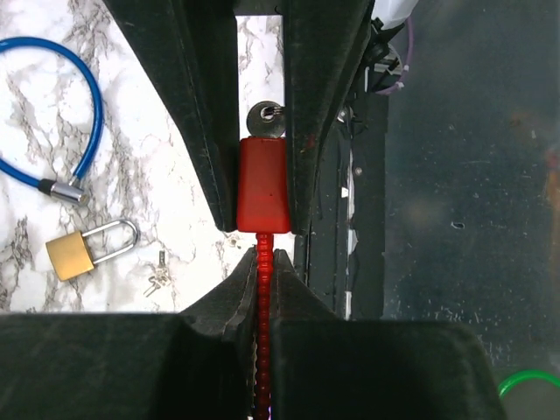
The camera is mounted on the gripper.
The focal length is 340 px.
**Question:** Can you tell me which is farther away, point [97, 94] or point [429, 31]?
**Answer:** point [429, 31]

**Question:** For point [525, 76] and point [17, 302], how much farther from the camera is the first? Use inches. Number only.
**Answer:** 7.3

**Question:** the depth at point [362, 150]? Use inches. Number only.
**Answer:** 22.1

**Question:** Give me the range from the camera to point [423, 24]. Use inches. Number only.
**Answer:** 23.9

**Question:** Find the real distance, not the image one, between point [97, 94] and point [17, 302]. Use inches. Number only.
**Answer:** 12.0

**Question:** How far is point [362, 150] located from point [423, 24]? Use inches. Number only.
**Answer:** 10.6

